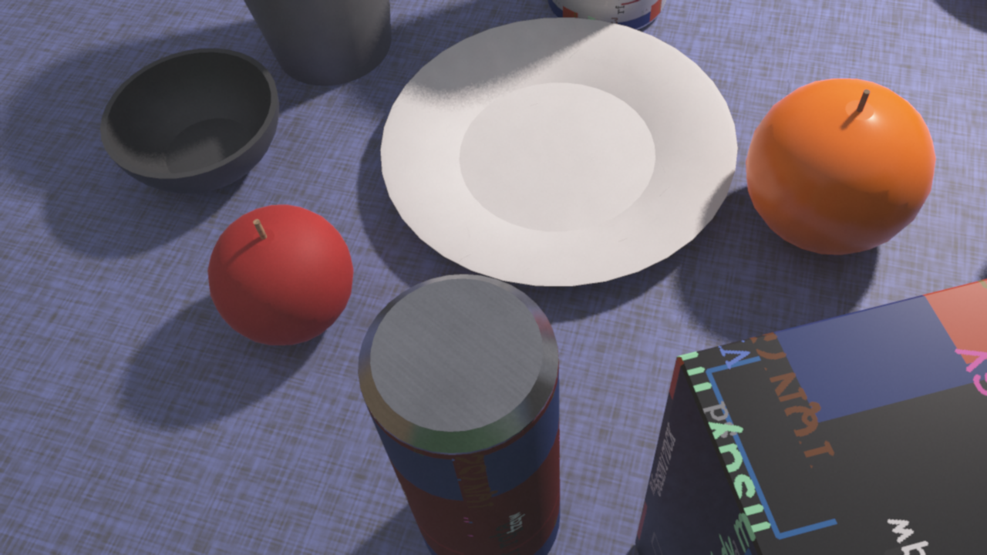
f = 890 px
need distance the plate seen at (559, 152) to the bowl seen at (192, 120) 0.191 m
In terms of distance from the camera, does the can seen at (469, 413) exceed the bowl seen at (192, 120)? True or false? false
Find the distance between the spot at pixel (308, 269) and the can seen at (469, 413). 0.153 m
how far away is the plate seen at (559, 152) from the camera in this shot 0.437 m
Depth comparison between the spot at pixel (716, 533) and the spot at pixel (210, 199): which is farther? the spot at pixel (210, 199)
Depth estimate for the spot at pixel (800, 492), please. 0.191 m
